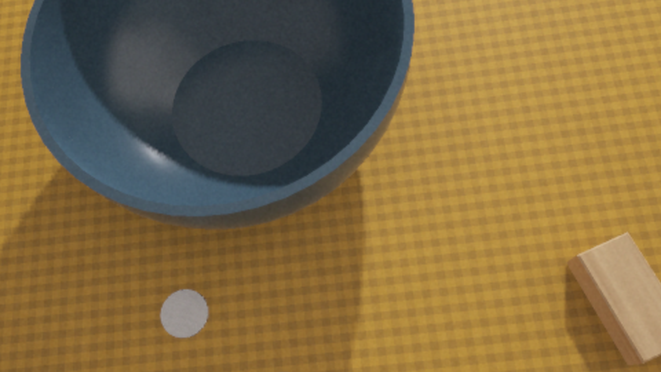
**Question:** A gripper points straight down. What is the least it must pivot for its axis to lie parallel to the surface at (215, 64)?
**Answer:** 90°.

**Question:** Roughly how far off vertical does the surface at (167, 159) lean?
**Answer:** 57°.

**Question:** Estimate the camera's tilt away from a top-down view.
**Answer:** 22°.

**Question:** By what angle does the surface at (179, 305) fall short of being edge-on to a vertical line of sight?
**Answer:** 90°.

